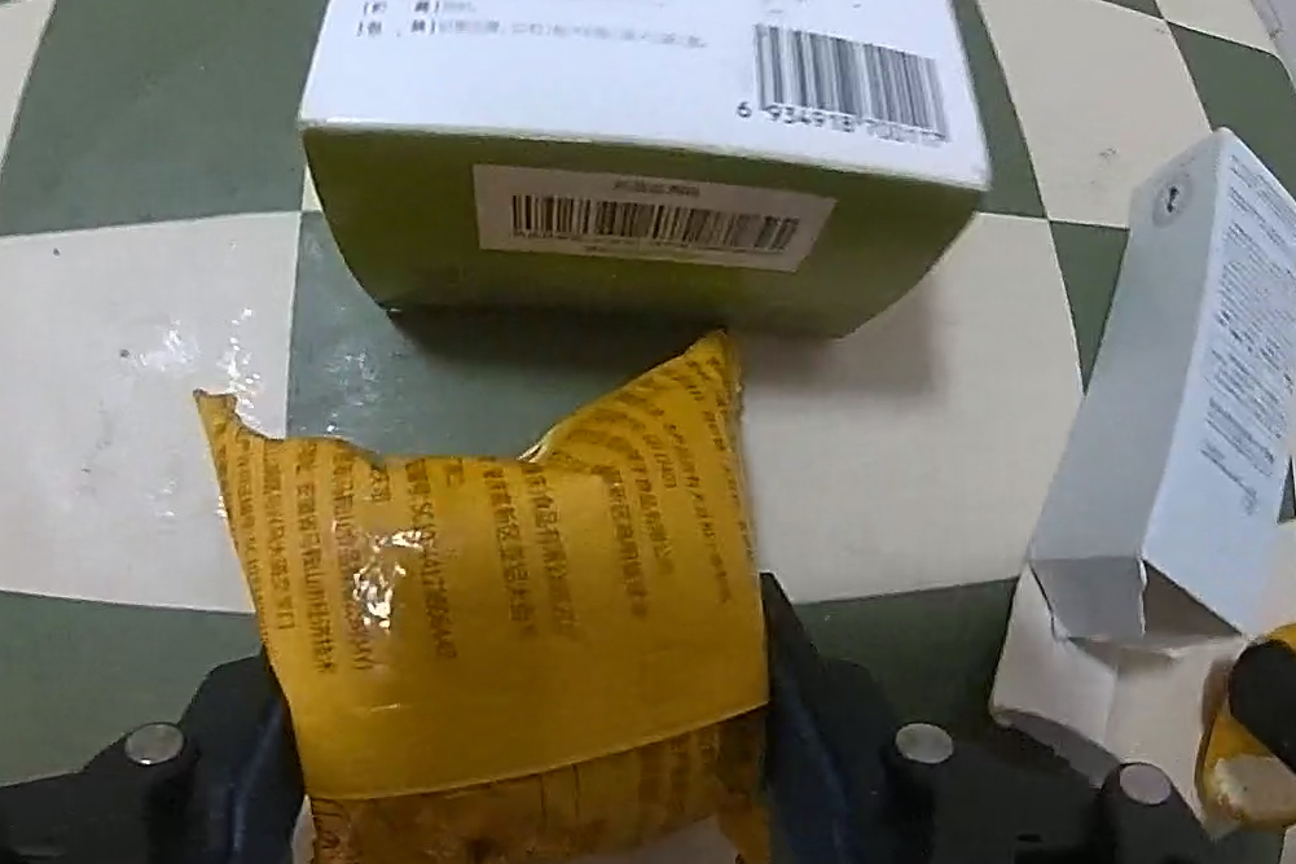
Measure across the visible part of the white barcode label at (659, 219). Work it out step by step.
Actual size ≈ 4.5 cm
Endpoints: (475, 206), (818, 231)
Size in pixels = √((818 - 475)² + (231 - 206)²) = 344 px
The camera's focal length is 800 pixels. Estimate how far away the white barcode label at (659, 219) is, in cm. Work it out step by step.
Depth = focal length · actual size / size in pixels = 800 · 4.5 / 344 = 10.5 cm
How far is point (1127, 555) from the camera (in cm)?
10.3
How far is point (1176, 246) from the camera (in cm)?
12.8
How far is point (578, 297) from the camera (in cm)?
12.7
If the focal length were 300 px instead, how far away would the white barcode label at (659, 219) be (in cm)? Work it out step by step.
Depth = focal length · actual size / size in pixels = 300 · 4.5 / 344 = 3.9 cm
